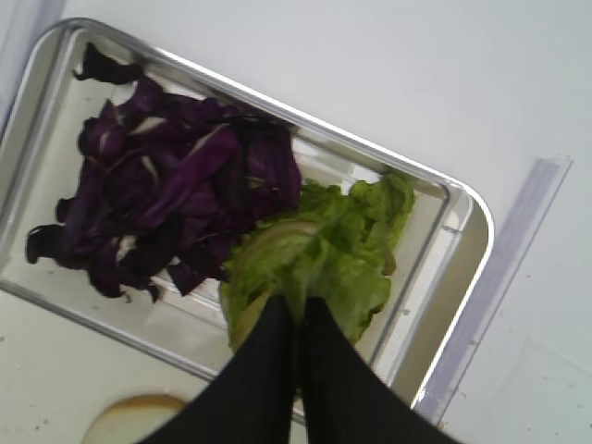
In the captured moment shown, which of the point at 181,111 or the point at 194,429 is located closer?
the point at 194,429

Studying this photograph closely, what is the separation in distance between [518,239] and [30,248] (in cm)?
26.3

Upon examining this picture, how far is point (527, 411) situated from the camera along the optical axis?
10.50 inches

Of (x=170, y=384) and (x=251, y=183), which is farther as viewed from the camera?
(x=170, y=384)

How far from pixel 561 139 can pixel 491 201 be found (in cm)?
4.9

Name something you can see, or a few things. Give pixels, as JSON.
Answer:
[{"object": "leaf", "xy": [344, 247]}]

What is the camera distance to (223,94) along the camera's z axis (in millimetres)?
244

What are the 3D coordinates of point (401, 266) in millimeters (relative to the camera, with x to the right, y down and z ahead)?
(59, 34, 259)

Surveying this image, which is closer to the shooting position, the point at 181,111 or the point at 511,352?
the point at 181,111

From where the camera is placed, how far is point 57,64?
0.249 m

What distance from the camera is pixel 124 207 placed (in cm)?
23.4

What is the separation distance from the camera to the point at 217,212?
23.7 centimetres

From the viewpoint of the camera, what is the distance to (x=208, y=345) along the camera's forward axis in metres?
0.269

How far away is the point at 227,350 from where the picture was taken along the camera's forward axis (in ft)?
0.882

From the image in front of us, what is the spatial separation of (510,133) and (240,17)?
0.162m

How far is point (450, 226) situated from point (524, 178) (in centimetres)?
4.8

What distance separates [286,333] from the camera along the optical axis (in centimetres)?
9.7

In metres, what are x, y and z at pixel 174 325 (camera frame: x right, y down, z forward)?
(-0.074, 0.069, 0.269)
